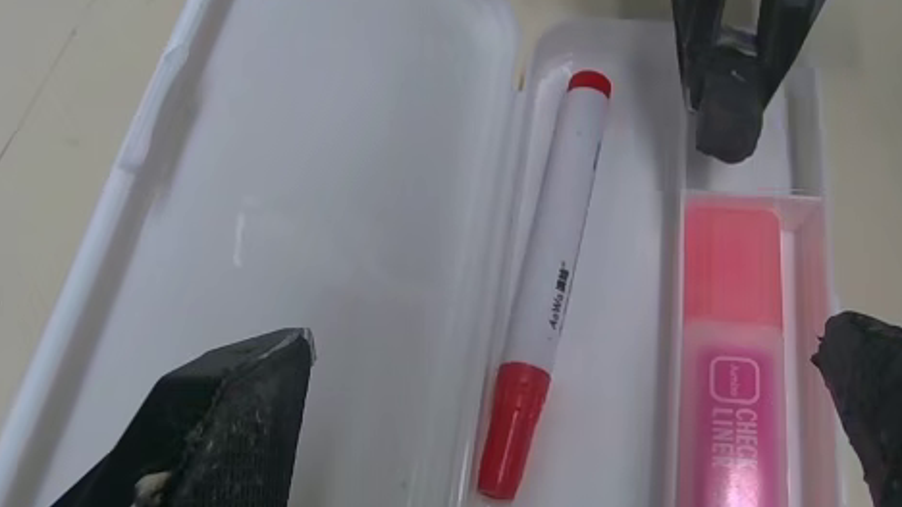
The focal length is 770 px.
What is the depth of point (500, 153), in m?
0.226
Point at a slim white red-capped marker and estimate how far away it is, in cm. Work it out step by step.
Location: (542, 288)
Opposite edges: (519, 281), (570, 293)
Apparent size = √((570 − 519)² + (293 − 281)²) = 52 px
True size ≈ 1.4 cm
Depth = focal length × true size ÷ apparent size = 770 × 1.4 ÷ 52 = 20.7 cm
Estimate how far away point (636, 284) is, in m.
0.208
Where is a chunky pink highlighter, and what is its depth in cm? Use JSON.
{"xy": [735, 411], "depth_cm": 18.4}
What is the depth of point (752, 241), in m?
0.206
